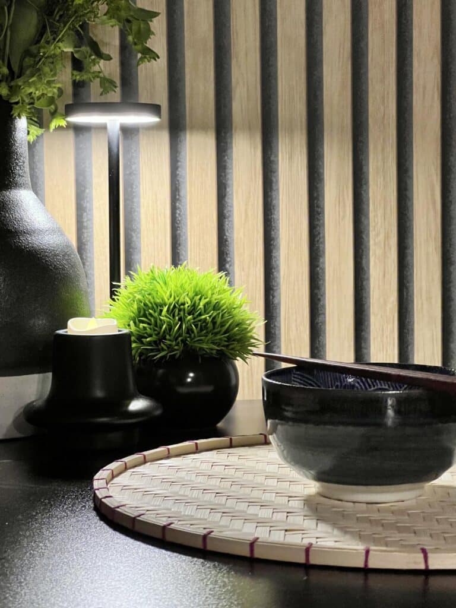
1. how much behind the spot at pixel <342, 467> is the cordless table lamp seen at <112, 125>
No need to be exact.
approx. 49 cm
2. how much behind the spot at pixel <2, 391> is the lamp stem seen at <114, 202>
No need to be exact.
approx. 31 cm
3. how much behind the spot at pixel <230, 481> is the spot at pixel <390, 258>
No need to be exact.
approx. 64 cm
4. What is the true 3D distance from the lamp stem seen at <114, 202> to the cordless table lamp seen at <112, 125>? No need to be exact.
approx. 7 cm
